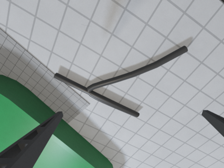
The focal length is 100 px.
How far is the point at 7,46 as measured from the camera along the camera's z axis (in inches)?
4.09

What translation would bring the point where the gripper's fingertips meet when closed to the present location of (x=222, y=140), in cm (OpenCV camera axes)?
(13.7, 5.5, 6.4)

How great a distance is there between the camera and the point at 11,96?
10.3 cm

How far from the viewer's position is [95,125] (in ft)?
0.46

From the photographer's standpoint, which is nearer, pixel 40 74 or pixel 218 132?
pixel 40 74

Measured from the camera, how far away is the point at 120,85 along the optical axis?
116 mm

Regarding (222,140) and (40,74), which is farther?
(222,140)

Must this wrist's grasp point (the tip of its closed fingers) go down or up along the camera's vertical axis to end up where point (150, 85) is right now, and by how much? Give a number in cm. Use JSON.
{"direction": "up", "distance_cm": 2.0}

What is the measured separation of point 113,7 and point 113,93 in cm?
8.3

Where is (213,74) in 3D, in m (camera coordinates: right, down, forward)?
(0.105, -0.010, 0.107)

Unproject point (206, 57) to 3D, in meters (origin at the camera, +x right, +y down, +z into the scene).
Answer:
(0.093, -0.026, 0.101)

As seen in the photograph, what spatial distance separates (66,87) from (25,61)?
0.05 metres

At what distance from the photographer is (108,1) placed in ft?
0.29

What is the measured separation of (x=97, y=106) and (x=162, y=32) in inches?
4.13

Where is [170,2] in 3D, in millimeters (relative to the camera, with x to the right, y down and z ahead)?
(49, -68, 86)

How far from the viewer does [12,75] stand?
0.380 ft

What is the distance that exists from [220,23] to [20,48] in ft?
0.62

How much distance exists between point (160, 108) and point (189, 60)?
61mm

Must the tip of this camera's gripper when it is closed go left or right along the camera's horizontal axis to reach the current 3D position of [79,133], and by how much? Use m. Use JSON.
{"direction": "left", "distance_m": 0.059}

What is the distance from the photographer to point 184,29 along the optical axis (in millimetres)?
93

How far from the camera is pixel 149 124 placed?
0.445ft

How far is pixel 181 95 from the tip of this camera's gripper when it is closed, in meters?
0.08

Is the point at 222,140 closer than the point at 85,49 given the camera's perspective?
No

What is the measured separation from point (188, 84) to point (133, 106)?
6.4 cm

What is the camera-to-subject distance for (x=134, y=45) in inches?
3.91
